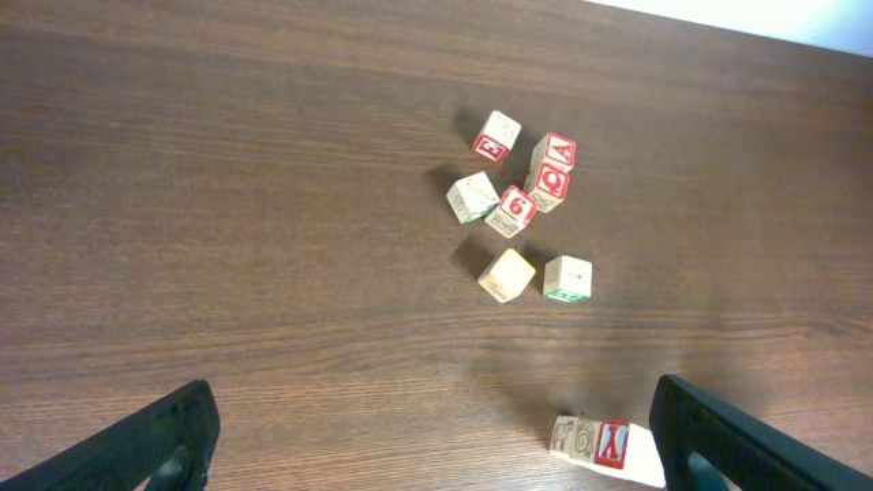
| the block at (x=495, y=141) L/R of the fingertips | right |
| forward gap from the gripper tips along the gripper's axis to the block at (x=495, y=141) (cm) | 33.4 |
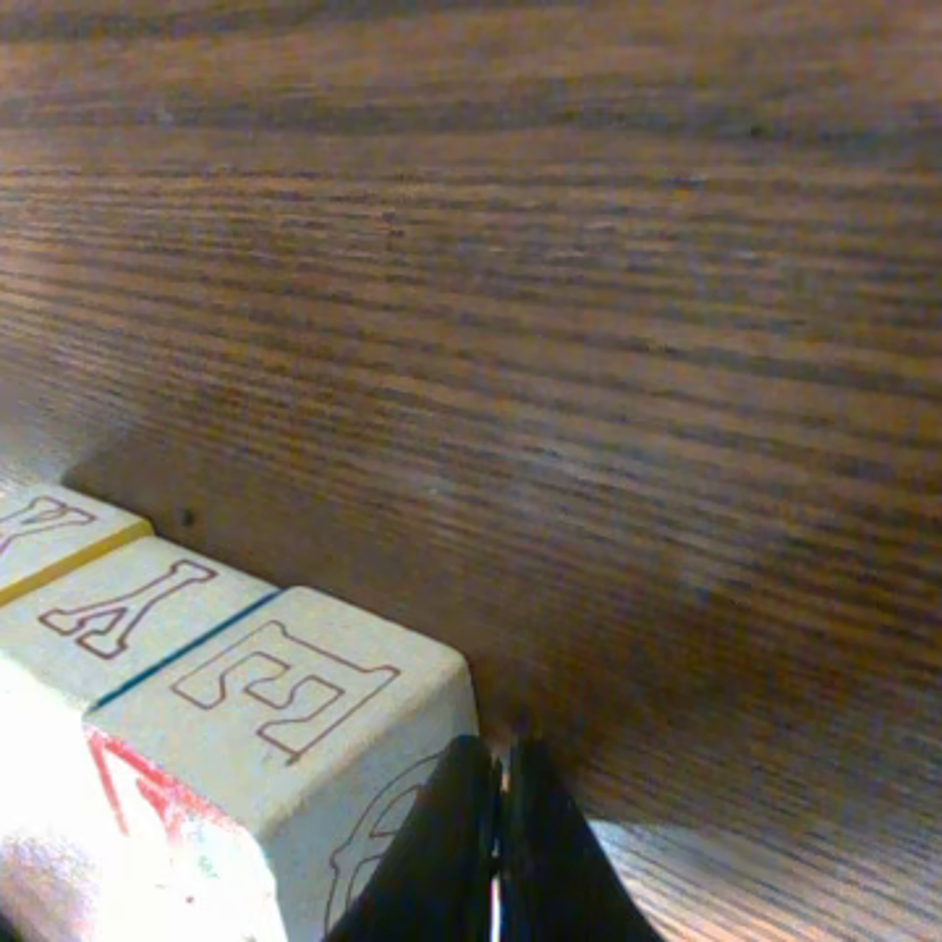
| the block at (x=270, y=744) L/R of the fingertips | left |
